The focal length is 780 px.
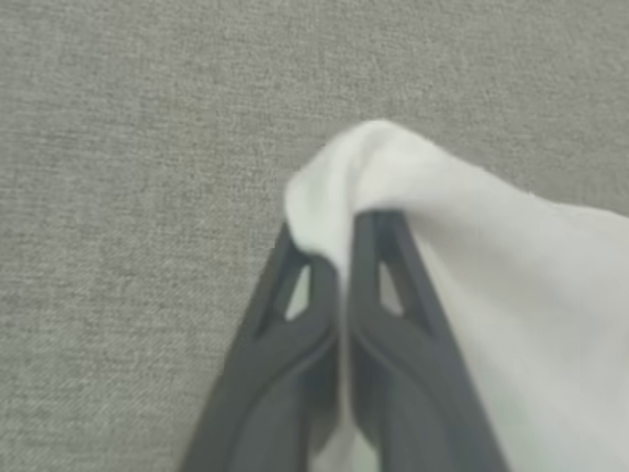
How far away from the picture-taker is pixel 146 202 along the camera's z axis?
19.7cm

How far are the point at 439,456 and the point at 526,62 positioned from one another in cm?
21.8

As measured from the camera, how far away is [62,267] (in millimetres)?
183

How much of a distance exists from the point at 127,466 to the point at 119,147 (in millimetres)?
82

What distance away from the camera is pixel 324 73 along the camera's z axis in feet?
0.779

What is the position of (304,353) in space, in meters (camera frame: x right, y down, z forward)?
(-0.001, 0.011, 0.080)

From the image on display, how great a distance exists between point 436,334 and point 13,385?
0.115 m

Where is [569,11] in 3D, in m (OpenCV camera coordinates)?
(0.098, -0.087, 0.287)

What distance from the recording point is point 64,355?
17.2cm

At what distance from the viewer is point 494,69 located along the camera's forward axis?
0.256 metres

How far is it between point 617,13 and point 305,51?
0.138m

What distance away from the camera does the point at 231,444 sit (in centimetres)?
7.1

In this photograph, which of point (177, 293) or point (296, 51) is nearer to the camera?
point (177, 293)

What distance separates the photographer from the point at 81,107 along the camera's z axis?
21.1 centimetres

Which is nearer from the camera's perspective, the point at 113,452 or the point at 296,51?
the point at 113,452

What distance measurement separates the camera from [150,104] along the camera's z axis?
21.6 cm

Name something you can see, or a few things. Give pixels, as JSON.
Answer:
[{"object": "white sleeve", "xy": [536, 310]}]
